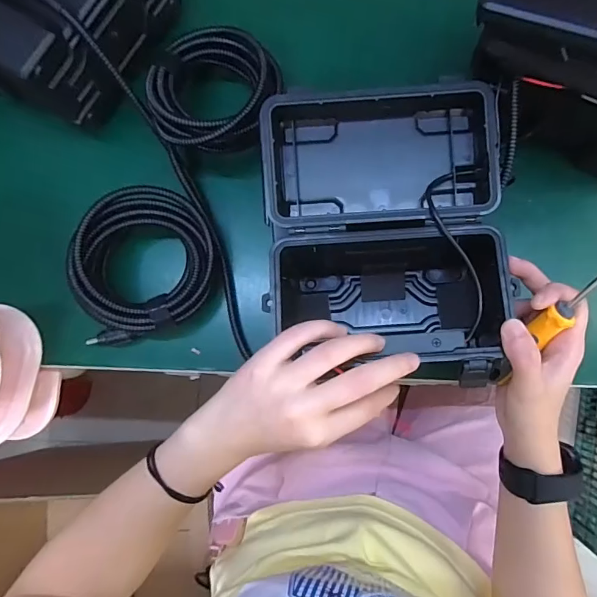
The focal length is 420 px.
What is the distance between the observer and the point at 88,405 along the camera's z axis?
1.191 m

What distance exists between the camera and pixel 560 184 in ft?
1.238

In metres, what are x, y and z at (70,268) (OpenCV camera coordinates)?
(-0.179, -0.024, 0.376)

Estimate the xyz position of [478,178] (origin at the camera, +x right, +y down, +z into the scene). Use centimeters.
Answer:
(14.8, -9.7, 32.8)

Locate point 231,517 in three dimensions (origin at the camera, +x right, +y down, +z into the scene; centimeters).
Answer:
(-6.9, 24.3, 48.2)

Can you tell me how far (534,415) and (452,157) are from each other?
0.212m

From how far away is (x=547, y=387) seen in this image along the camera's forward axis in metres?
0.289

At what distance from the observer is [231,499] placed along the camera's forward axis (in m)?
0.504

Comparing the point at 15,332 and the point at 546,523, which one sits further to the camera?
the point at 15,332

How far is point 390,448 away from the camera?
0.482 m

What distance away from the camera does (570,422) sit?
37.04 inches

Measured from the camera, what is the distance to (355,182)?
0.353 meters

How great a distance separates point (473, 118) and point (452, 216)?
0.094 m

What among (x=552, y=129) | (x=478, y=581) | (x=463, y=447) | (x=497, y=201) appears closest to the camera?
(x=497, y=201)

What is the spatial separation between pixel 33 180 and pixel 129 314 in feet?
1.171

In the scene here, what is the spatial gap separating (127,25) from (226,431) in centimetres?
35.8

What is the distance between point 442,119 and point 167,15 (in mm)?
288

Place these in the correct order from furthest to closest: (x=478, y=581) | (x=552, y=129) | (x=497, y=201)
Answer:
(x=478, y=581) → (x=552, y=129) → (x=497, y=201)

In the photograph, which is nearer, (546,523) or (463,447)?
(546,523)

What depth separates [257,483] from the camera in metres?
0.479

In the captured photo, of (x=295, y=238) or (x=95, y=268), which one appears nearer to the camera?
(x=295, y=238)

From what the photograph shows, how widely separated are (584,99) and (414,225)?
164mm

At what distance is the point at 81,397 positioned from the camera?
1169 mm
